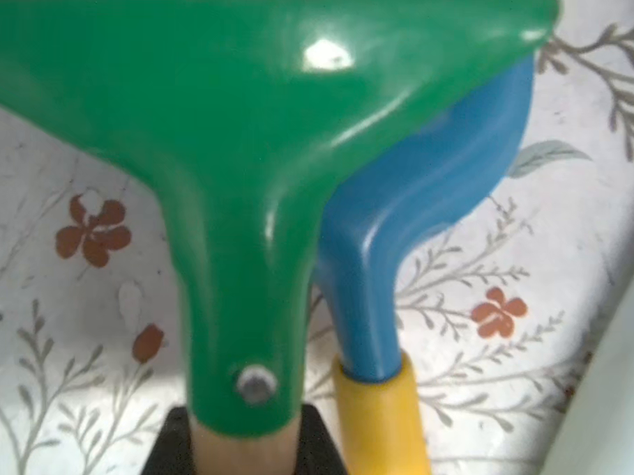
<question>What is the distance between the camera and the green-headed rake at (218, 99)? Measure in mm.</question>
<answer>55 millimetres</answer>
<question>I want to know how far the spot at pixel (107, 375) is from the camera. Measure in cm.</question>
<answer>10.8 centimetres</answer>
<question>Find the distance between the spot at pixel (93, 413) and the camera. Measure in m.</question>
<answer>0.110 metres</answer>
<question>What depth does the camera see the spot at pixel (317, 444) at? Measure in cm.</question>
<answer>8.3 centimetres</answer>
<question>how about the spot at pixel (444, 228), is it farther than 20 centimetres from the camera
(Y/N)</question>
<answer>N</answer>
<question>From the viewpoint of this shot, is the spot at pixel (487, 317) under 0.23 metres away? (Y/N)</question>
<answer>Y</answer>
